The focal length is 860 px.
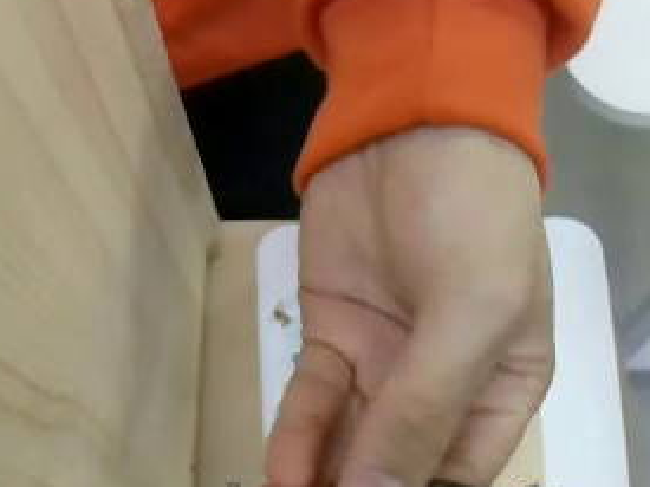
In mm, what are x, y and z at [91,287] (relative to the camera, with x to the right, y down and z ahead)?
(-65, 12, 232)

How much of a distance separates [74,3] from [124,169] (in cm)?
6.9

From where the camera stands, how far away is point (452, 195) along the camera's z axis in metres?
0.206

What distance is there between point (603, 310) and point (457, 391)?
9.36 inches

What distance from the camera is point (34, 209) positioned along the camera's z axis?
184 mm

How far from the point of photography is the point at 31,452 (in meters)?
0.185

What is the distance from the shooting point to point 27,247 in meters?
0.181

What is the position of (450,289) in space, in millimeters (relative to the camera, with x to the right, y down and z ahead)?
(29, 11, 198)

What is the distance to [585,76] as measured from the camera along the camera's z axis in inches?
21.41

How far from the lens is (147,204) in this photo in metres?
0.296

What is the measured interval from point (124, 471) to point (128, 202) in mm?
88

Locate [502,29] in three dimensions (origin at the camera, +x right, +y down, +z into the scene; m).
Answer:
(0.047, -0.058, 0.221)

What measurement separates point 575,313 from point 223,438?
0.180 m

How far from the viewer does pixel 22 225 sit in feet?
0.579

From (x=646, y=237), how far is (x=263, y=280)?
1220 mm

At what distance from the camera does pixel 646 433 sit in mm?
1307

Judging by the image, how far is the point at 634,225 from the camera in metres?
1.460
